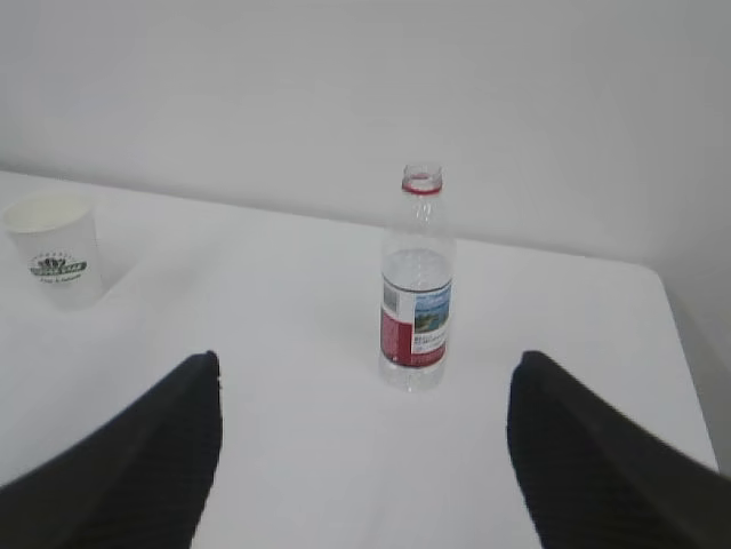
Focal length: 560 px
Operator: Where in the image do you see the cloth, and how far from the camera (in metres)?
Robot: No cloth in this image
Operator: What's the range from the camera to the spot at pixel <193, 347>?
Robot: 0.575 meters
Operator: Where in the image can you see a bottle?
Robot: <417, 287>
